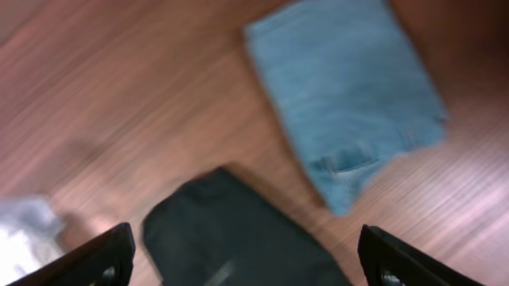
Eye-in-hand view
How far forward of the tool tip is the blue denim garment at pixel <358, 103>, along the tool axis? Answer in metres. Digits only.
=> 0.238
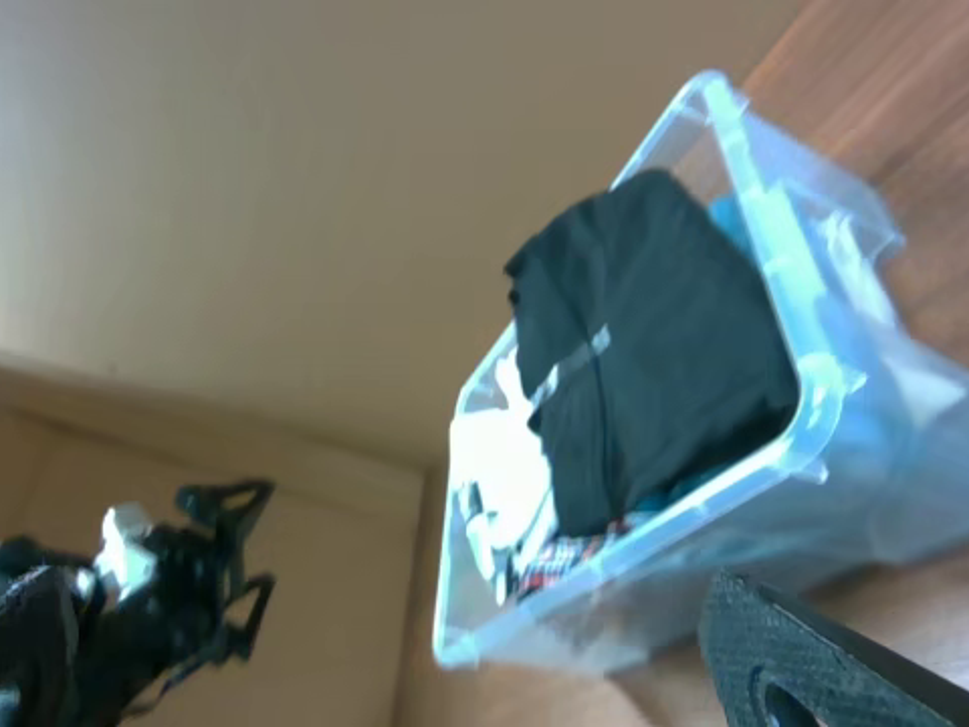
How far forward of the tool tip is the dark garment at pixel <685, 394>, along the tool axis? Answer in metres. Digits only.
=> 0.209
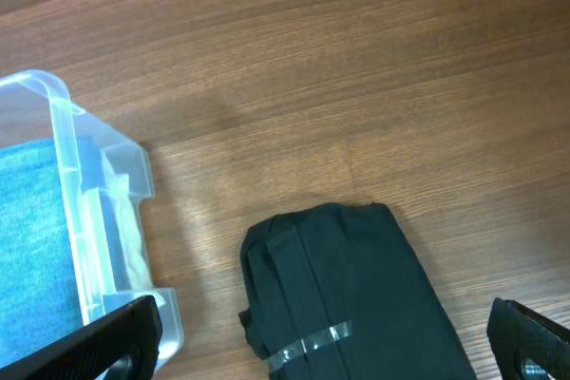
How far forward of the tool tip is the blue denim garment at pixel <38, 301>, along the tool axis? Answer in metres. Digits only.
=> 0.136
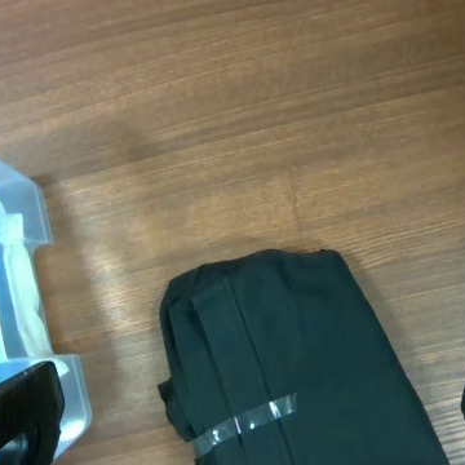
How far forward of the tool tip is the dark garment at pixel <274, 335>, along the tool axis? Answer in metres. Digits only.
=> 0.182
